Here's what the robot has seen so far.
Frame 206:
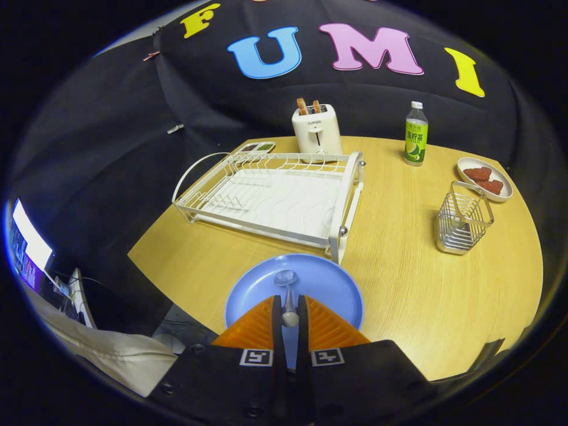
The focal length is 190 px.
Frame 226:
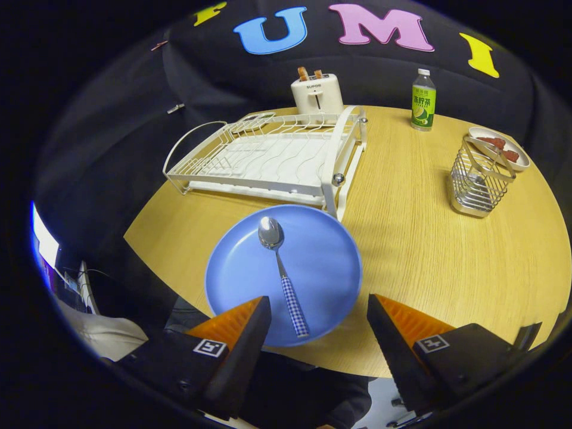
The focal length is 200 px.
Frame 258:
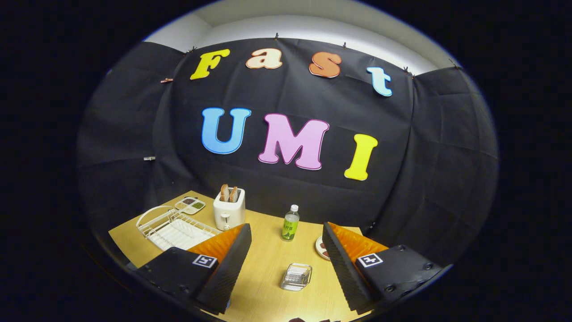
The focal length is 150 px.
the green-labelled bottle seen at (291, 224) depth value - 0.534 m
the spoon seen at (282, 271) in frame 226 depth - 0.218 m
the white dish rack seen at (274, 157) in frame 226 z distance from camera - 0.415 m
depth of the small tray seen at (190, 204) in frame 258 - 0.656 m
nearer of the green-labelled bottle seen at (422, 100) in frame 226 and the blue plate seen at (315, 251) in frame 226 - the blue plate
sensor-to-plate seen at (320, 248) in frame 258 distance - 0.518 m
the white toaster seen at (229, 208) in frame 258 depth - 0.520 m
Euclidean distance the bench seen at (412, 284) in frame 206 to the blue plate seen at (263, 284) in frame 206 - 0.227 m
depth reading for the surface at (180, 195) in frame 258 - 0.861 m
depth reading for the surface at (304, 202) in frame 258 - 0.841 m
